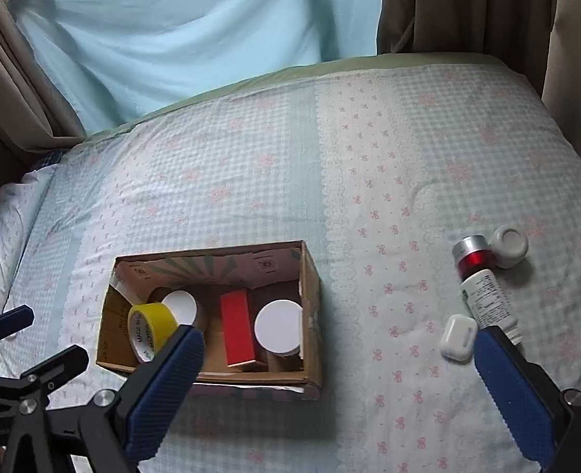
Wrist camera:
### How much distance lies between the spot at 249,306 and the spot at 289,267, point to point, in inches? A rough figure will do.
3 in

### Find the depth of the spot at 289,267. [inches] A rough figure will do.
17 in

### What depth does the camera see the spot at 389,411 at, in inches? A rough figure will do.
13 in

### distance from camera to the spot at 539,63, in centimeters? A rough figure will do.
58 cm

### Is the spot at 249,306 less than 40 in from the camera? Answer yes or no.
yes

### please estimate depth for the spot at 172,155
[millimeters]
713 mm

